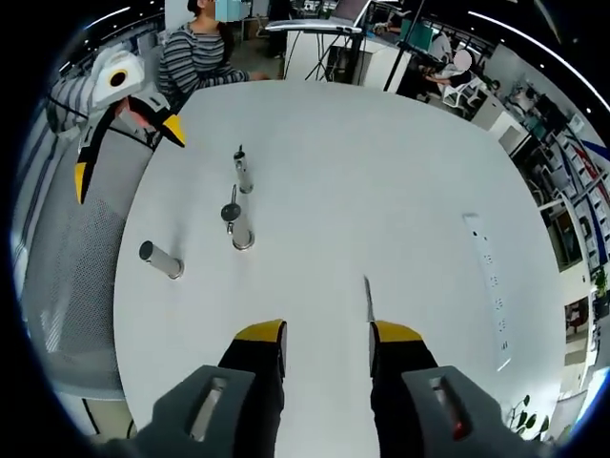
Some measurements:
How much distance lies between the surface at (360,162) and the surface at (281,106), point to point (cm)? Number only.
21.5

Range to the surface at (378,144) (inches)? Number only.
13.2

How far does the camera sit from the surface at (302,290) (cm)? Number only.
20.6

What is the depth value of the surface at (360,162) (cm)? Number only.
30.3

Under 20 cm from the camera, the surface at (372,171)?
no

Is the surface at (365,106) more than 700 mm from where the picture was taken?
no

